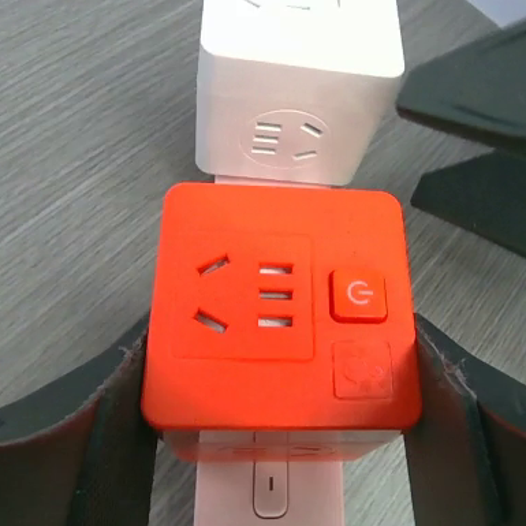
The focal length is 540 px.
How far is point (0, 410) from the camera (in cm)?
8.2
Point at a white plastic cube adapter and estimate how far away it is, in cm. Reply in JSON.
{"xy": [299, 45], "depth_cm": 15.0}
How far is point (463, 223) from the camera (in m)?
0.209
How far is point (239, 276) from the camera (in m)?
0.118
